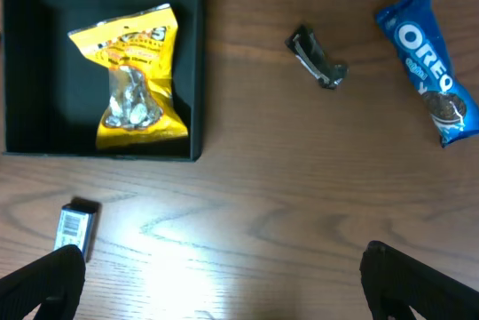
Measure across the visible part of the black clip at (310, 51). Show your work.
Physical size ≈ 8.2 cm
Edges: (293, 33), (340, 82)
Apparent size = √((340 - 293)² + (82 - 33)²) = 68 px
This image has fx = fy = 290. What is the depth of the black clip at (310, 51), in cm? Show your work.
Distance = focal length · physical size / apparent size = 290 · 8.2 / 68 = 35.0 cm
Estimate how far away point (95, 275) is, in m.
0.38
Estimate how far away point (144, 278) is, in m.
0.38
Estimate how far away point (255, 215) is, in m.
0.37
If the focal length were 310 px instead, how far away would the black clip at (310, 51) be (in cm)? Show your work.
Distance = focal length · physical size / apparent size = 310 · 8.2 / 68 = 37.4 cm
